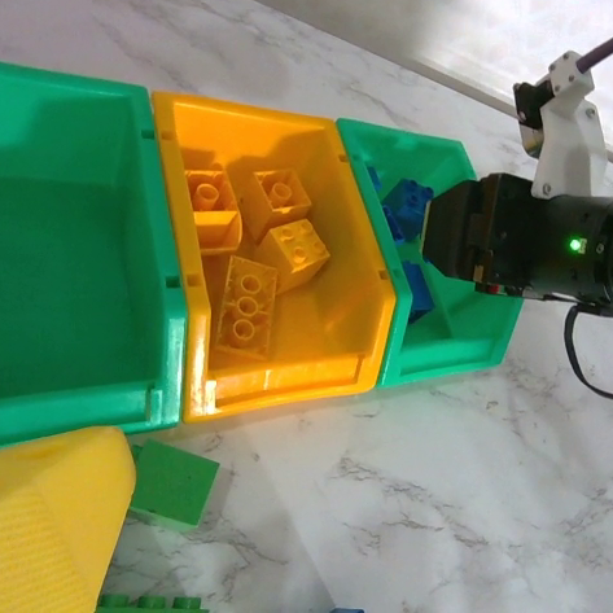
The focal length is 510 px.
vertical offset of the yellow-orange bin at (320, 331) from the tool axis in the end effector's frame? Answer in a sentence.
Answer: The up/down offset of the yellow-orange bin at (320, 331) from the tool axis, in gripper coordinates, is 4.8 inches down.
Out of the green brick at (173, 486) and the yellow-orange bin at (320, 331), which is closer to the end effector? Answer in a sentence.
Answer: In the comparison of the green brick at (173, 486) and the yellow-orange bin at (320, 331), the gripper's nearest is the green brick.
